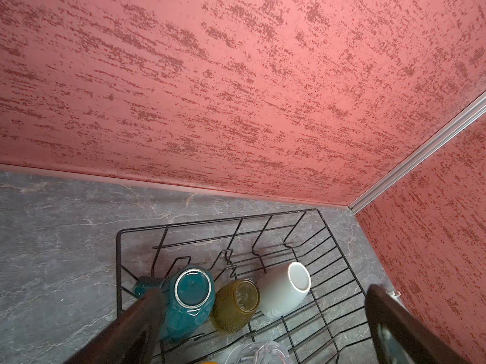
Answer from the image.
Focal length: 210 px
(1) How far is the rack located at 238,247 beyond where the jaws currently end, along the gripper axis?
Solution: Estimated 0.320 m.
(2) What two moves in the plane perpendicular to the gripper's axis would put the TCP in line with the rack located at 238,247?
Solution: It's 0.062 m left and 0.278 m down in the gripper's frame.
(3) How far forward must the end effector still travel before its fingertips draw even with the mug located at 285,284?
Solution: About 0.185 m, forward only.
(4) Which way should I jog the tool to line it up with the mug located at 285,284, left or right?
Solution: Confirmed: right.
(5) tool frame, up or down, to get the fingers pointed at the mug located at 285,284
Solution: For pointing at the mug located at 285,284, the required vertical shift in gripper coordinates is down.
